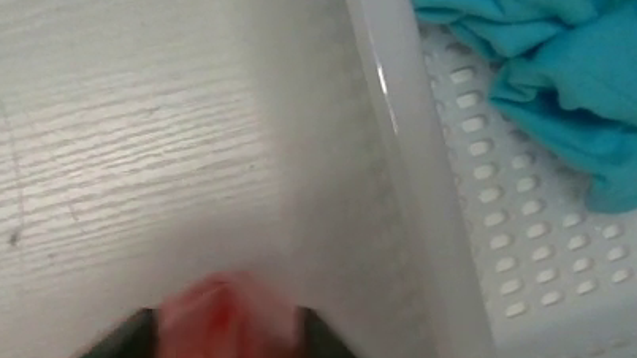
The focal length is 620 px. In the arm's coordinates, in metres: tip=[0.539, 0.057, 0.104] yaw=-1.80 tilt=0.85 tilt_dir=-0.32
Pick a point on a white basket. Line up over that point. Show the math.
White basket: at (618, 320)
Spot straight below the gripper: (215, 289)
Error right in the picture ~ 0.168 m
Error up in the picture ~ -0.014 m
Picture right, in the arm's axes = (cos(yaw), sin(yaw)) = (cos(-1.80), sin(-1.80)) = (-0.227, -0.974)
Picture up, in the arm's axes = (-sin(yaw), cos(yaw)) = (0.974, -0.227)
Move = error right * picture right + error up * picture up = 0.168 * (-0.227, -0.974) + (-0.014) * (0.974, -0.227) = (-0.052, -0.160) m
New position = tip + move = (0.539, 0.057) + (-0.052, -0.160) = (0.487, -0.103) m
Length of the move = sqrt((-0.052)**2 + (-0.160)**2) = 0.168 m
Lined up before moving (within 0.02 m)? 0.168 >= 0.02, so no
